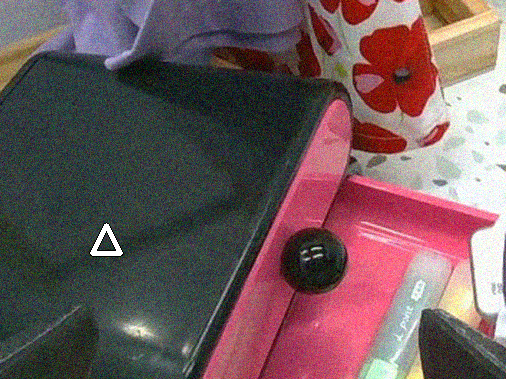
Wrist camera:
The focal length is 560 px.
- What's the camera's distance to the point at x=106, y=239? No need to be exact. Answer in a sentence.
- It's 242 mm away.
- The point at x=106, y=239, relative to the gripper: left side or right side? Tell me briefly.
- The point at x=106, y=239? left.
